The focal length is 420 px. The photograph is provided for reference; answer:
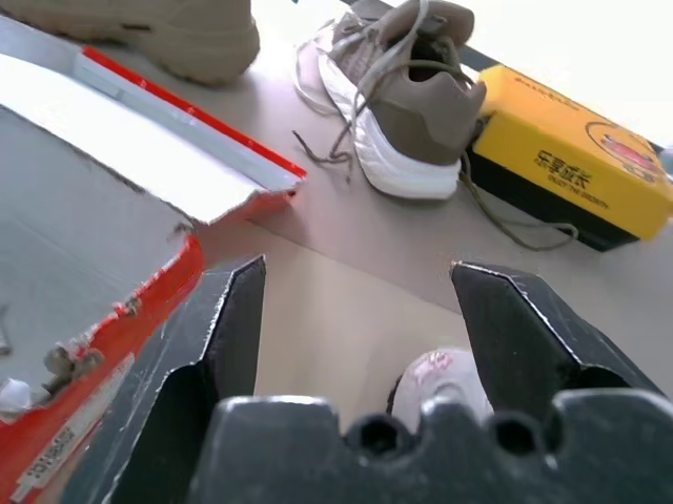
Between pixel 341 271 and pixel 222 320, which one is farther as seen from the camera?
pixel 341 271

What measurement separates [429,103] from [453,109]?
0.061 feet

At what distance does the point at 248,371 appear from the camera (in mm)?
79

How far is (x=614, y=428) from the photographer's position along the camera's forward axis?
0.182 feet

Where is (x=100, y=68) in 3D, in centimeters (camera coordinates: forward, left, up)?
(28.9, 16.2, 12.9)

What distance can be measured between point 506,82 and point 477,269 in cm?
32.3

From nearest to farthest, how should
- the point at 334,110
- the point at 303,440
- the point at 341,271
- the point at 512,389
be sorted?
the point at 303,440 < the point at 512,389 < the point at 341,271 < the point at 334,110

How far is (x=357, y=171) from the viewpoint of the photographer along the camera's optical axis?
32.8 cm

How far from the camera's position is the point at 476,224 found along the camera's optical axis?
359 millimetres

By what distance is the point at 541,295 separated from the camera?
73mm

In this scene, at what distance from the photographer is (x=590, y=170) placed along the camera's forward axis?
335 mm

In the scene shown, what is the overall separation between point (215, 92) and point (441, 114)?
0.179 meters

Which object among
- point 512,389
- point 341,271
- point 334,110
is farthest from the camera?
point 334,110

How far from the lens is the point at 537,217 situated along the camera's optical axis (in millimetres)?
378

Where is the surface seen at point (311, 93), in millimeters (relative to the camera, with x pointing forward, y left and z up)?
(368, 17, 140)

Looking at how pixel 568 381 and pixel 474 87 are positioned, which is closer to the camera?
pixel 568 381

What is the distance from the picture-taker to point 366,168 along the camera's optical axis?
0.311 metres

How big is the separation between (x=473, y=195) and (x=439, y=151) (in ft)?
0.272

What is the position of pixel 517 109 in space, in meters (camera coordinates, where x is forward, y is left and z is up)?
(0.327, -0.148, 0.113)

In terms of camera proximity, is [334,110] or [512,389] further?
[334,110]

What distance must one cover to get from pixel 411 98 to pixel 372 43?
0.216ft

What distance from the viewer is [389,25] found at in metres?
0.286

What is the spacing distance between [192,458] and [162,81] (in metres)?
0.314
